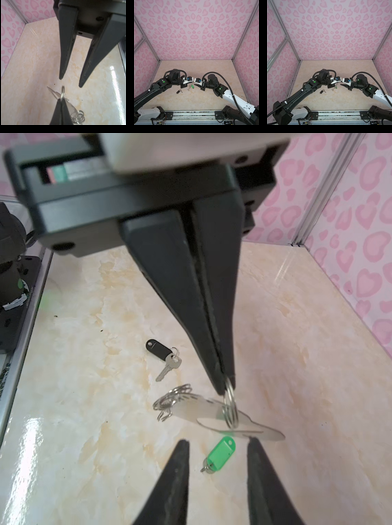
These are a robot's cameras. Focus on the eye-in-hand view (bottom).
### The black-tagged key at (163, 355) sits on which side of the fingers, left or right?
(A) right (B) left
B

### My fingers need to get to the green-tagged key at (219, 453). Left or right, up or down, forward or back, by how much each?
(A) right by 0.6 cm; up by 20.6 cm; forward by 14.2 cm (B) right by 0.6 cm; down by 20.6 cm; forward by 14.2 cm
B

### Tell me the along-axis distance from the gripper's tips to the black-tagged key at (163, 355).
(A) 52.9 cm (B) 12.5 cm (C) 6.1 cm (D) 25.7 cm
D

